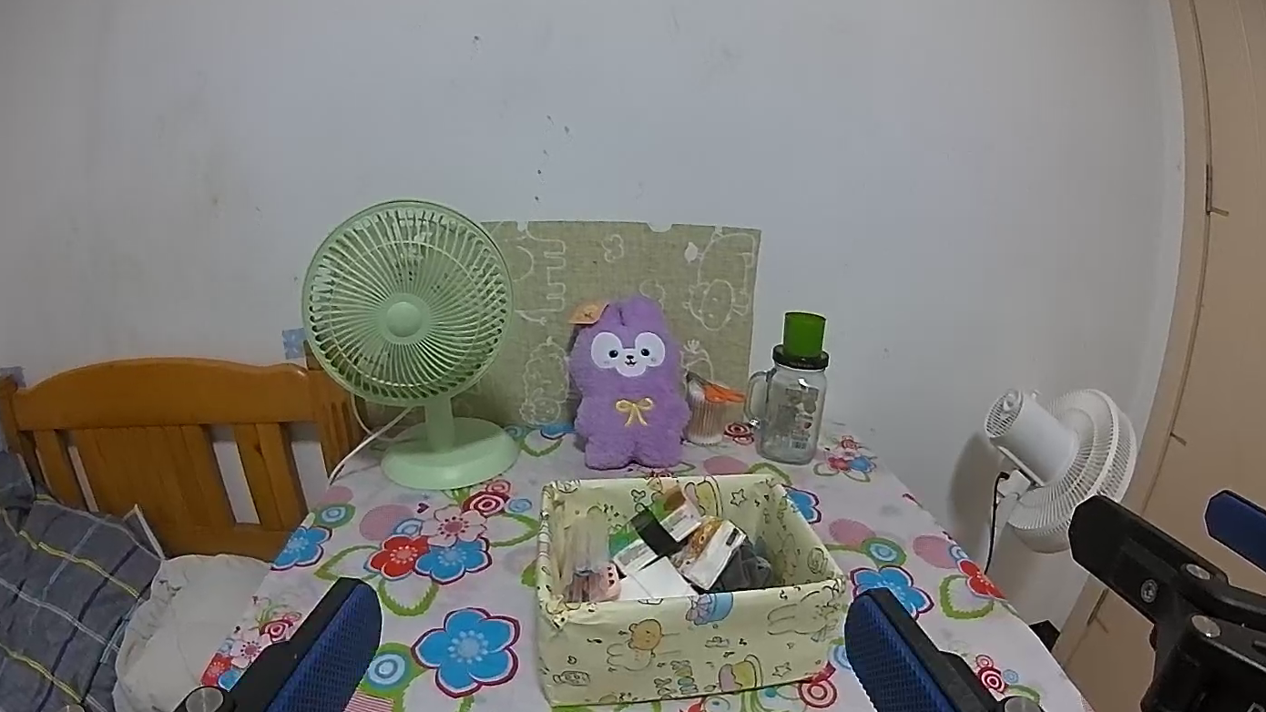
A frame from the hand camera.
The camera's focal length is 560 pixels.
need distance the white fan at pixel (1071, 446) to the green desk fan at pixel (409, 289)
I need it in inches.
About 37.3 inches.

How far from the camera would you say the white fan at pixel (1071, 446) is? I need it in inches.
About 26.1 inches.

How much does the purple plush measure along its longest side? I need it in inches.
About 8.2 inches.

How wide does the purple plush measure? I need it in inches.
About 5.0 inches.

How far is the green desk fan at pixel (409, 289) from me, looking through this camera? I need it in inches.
About 19.5 inches.

